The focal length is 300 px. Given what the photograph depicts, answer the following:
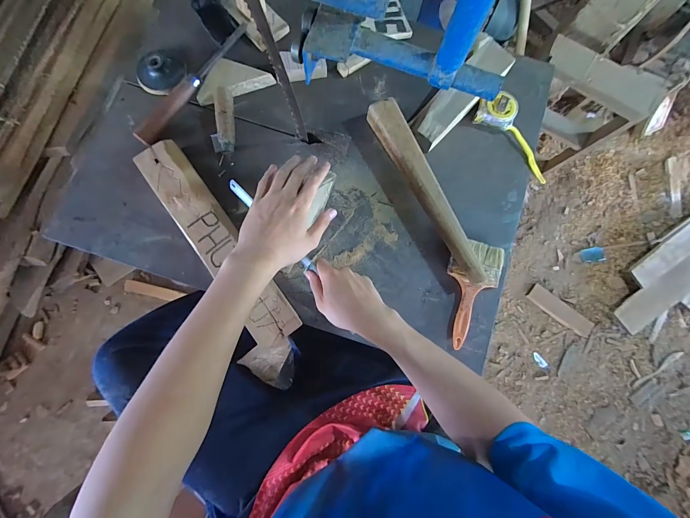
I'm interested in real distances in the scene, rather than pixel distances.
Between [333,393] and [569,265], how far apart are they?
1.36m

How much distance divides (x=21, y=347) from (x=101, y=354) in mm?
1075

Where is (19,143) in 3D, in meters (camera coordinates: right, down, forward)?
(-1.046, -0.370, 0.978)

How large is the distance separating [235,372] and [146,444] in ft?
0.81

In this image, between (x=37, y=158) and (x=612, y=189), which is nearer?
(x=37, y=158)

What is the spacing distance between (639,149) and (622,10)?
835 mm

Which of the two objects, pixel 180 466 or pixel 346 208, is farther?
pixel 346 208

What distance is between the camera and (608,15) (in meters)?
0.87

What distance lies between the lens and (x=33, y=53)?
98.3 centimetres

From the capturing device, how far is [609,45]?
0.92m

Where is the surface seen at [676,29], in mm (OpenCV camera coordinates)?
(1024, -709, 938)

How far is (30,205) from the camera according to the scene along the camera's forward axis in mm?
1034

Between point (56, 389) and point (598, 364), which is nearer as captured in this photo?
point (56, 389)

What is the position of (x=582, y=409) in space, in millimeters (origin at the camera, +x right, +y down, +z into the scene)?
(969, 612, 1238)

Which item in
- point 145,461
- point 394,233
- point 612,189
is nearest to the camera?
point 145,461

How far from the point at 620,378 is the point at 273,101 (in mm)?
1668

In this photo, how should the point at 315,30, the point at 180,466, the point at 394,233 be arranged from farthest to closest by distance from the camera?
the point at 394,233 → the point at 315,30 → the point at 180,466

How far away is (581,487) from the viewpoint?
258 millimetres

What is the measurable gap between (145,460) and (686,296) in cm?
196.3

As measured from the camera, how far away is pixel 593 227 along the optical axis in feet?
4.62

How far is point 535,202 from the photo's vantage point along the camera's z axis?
1.38 metres

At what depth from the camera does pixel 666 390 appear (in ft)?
4.17

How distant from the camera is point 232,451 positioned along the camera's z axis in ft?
1.55
